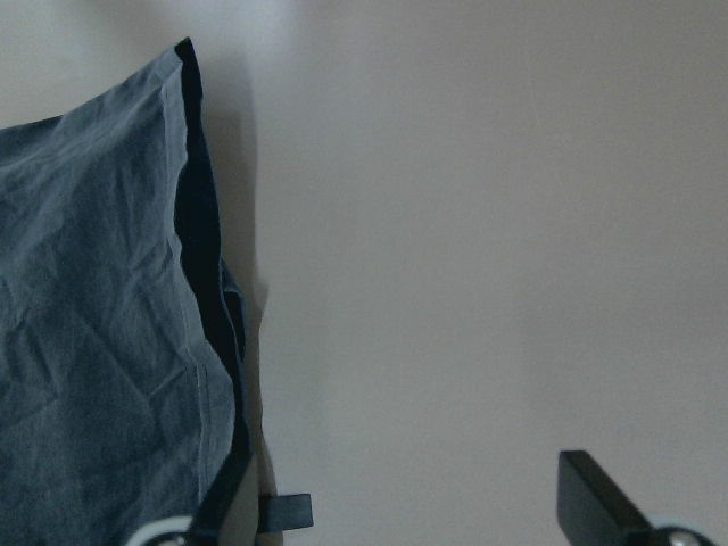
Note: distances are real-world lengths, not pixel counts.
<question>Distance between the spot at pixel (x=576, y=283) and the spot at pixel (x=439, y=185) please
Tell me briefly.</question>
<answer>It's about 9.4 cm.</answer>
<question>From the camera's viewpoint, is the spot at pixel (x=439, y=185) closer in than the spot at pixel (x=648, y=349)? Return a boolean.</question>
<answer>false</answer>
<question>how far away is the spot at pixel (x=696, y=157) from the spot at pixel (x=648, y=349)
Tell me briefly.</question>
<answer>approx 10.7 cm</answer>
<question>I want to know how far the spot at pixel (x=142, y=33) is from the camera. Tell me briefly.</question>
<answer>Roughly 40.3 cm from the viewpoint.</answer>
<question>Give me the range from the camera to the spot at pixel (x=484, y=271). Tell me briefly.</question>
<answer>Its depth is about 28.1 cm.</answer>
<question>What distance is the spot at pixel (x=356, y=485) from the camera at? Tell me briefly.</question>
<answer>The spot at pixel (x=356, y=485) sits about 25.6 cm away.</answer>
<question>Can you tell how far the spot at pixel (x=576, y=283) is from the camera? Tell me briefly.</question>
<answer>Depth: 26.3 cm.</answer>
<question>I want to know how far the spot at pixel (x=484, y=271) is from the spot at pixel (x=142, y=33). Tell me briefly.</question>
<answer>Looks like 32.0 cm.</answer>
